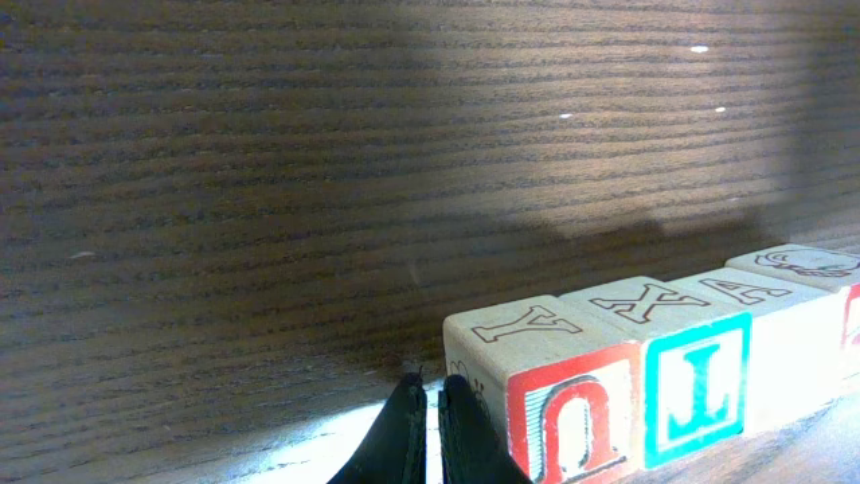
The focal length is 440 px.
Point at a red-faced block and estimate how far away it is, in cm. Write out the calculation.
Location: (571, 405)
Edge pixels: (475, 391), (638, 387)
Apparent size = √((638 − 475)² + (391 − 387)²) = 163 px
Actual size ≈ 3.1 cm
Distance from the camera = focal length × actual size / apparent size = 440 × 3.1 / 163 = 8.4 cm
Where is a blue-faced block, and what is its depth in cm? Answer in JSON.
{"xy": [692, 383], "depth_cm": 8.8}
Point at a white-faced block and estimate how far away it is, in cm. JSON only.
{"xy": [793, 342], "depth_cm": 9.8}
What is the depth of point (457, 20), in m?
0.089
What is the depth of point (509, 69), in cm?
9.5
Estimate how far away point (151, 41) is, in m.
0.073
